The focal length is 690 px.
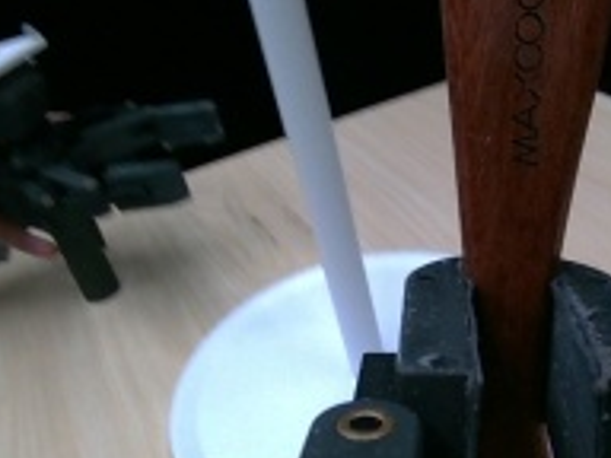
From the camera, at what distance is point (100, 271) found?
48.0 cm

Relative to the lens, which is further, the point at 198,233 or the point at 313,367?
the point at 198,233

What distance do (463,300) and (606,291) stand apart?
0.061 ft

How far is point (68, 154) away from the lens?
0.447 m

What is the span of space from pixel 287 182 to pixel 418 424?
51.1 centimetres

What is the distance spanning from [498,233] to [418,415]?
27 millimetres

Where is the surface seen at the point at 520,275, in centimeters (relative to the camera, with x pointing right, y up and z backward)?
(2.8, -0.6, -8.6)

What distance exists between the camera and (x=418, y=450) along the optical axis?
6.4 cm

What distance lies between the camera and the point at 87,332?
0.465 m

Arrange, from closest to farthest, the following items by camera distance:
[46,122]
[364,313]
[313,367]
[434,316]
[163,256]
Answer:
[434,316], [364,313], [313,367], [46,122], [163,256]

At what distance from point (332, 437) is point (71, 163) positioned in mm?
411

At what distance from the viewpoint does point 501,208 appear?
8.4 cm

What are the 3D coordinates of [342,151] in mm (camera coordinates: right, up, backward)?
(34, 67, -610)

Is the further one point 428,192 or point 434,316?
point 428,192

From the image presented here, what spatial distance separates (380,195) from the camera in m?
0.533

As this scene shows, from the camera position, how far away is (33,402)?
422 millimetres

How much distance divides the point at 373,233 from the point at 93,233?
18.1cm

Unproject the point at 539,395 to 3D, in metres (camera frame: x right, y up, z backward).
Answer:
(0.032, -0.023, -0.091)

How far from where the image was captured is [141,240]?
1.790ft

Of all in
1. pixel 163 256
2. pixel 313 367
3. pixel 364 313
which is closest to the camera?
pixel 364 313

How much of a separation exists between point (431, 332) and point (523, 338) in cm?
1.8

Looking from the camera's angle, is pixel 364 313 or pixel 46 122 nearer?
pixel 364 313

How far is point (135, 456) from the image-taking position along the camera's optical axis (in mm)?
368
